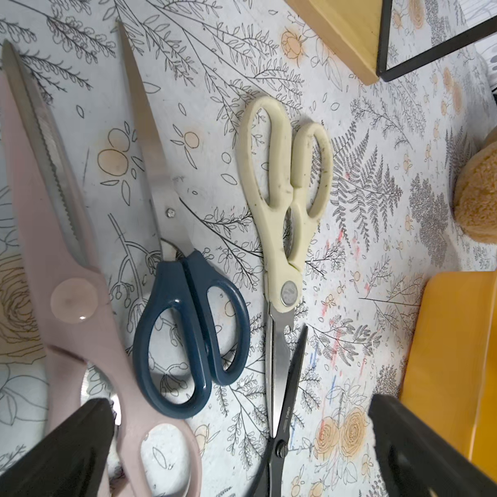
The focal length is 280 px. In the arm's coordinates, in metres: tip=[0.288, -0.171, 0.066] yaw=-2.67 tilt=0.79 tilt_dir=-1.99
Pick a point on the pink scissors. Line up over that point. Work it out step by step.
Pink scissors: at (69, 292)
Going straight down, the gripper lands at: (164, 357)
Offset right in the picture ~ -0.042 m
Offset up in the picture ~ 0.036 m
Picture right, in the arm's axes = (cos(yaw), sin(yaw)) = (cos(-2.67), sin(-2.67)) = (-0.891, -0.454)
Picture up, in the arm's axes = (-sin(yaw), cos(yaw)) = (0.454, -0.891)
Move = offset right * picture right + offset up * picture up = -0.042 * (-0.891, -0.454) + 0.036 * (0.454, -0.891) = (0.054, -0.013) m
Target = tip + move = (0.288, -0.171) + (0.054, -0.013) = (0.342, -0.184) m
Distance to move = sqrt(0.054**2 + (-0.013)**2) = 0.056 m
Lined up before moving (within 0.02 m)? 0.056 >= 0.02, so no
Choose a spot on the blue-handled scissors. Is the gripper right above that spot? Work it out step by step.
Blue-handled scissors: at (185, 280)
Going straight down, the gripper lands at: (164, 357)
Offset right in the picture ~ 0.005 m
Offset up in the picture ~ 0.037 m
Picture right, in the arm's axes = (cos(yaw), sin(yaw)) = (cos(-2.67), sin(-2.67)) = (-0.891, -0.454)
Picture up, in the arm's axes = (-sin(yaw), cos(yaw)) = (0.454, -0.891)
Move = offset right * picture right + offset up * picture up = 0.005 * (-0.891, -0.454) + 0.037 * (0.454, -0.891) = (0.012, -0.035) m
Target = tip + move = (0.288, -0.171) + (0.012, -0.035) = (0.300, -0.206) m
Distance to move = sqrt(0.012**2 + (-0.035)**2) = 0.037 m
Lined up (within 0.02 m)? 0.037 >= 0.02, so no
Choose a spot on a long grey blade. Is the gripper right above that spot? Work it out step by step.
Long grey blade: at (35, 114)
Going straight down, the gripper lands at: (164, 357)
Offset right in the picture ~ -0.052 m
Offset up in the picture ~ 0.097 m
Picture right, in the arm's axes = (cos(yaw), sin(yaw)) = (cos(-2.67), sin(-2.67)) = (-0.891, -0.454)
Picture up, in the arm's axes = (-sin(yaw), cos(yaw)) = (0.454, -0.891)
Move = offset right * picture right + offset up * picture up = -0.052 * (-0.891, -0.454) + 0.097 * (0.454, -0.891) = (0.090, -0.063) m
Target = tip + move = (0.288, -0.171) + (0.090, -0.063) = (0.378, -0.234) m
Distance to move = sqrt(0.090**2 + (-0.063)**2) = 0.110 m
Lined up (within 0.02 m)? 0.110 >= 0.02, so no
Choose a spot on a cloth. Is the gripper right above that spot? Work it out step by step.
Cloth: at (220, 52)
Going straight down, the gripper lands at: (164, 357)
Offset right in the picture ~ 0.032 m
Offset up in the picture ~ 0.153 m
Picture right, in the arm's axes = (cos(yaw), sin(yaw)) = (cos(-2.67), sin(-2.67)) = (-0.891, -0.454)
Picture up, in the arm's axes = (-sin(yaw), cos(yaw)) = (0.454, -0.891)
Move = offset right * picture right + offset up * picture up = 0.032 * (-0.891, -0.454) + 0.153 * (0.454, -0.891) = (0.041, -0.151) m
Target = tip + move = (0.288, -0.171) + (0.041, -0.151) = (0.329, -0.322) m
Distance to move = sqrt(0.041**2 + (-0.151)**2) = 0.156 m
Lined up (within 0.02 m)? 0.156 >= 0.02, so no
